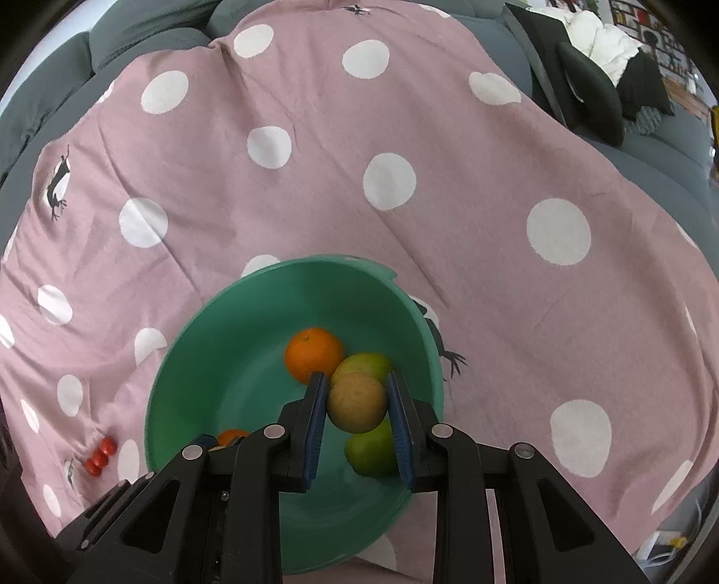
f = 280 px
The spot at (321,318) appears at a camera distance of two hundred twenty-seven millimetres.
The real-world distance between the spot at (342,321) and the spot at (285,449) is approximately one hundred fifty millimetres.
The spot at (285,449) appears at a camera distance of seventy-three millimetres.
